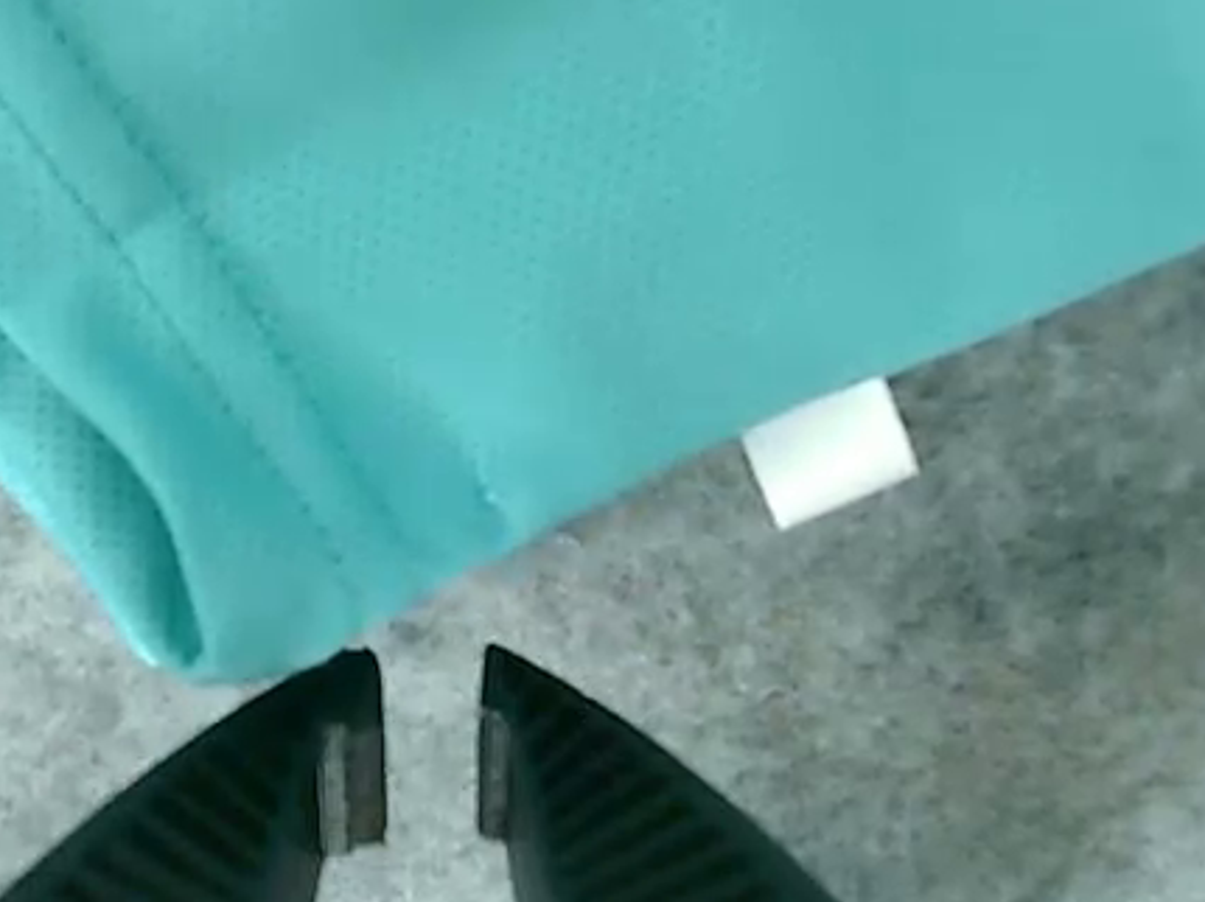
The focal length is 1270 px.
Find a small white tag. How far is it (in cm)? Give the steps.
Pixel: (828, 458)
Opposite edges: (757, 483), (902, 423)
Apparent size = sqrt((902 - 757)^2 + (483 - 423)^2) = 157 px
Real size: about 1.5 cm
Depth = focal length * real size / apparent size = 1270 * 1.5 / 157 = 12.1 cm
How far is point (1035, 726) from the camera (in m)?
0.155
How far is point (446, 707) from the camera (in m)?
0.144
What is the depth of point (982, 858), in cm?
16.7
